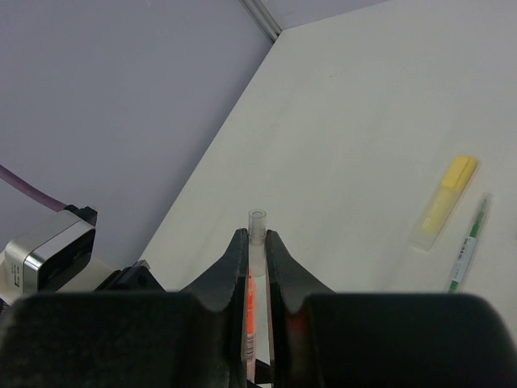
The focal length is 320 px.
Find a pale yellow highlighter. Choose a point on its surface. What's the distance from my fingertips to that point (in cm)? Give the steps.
Where the fingertips would meet: pixel (257, 238), depth ≈ 14.9 cm
Pale yellow highlighter: pixel (431, 221), depth ≈ 33.9 cm
Ahead = object depth − fingertip depth = 33.9 − 14.9 = 19.0 cm
Right of the fingertips ≈ 18.5 cm
Down from the fingertips ≈ 0.7 cm
Straight-line distance = √(ahead² + right² + down²) = √(19.0² + 18.5² + 0.7²) = 26.5 cm
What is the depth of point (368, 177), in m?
0.43
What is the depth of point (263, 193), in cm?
55.3
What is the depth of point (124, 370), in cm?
2.9
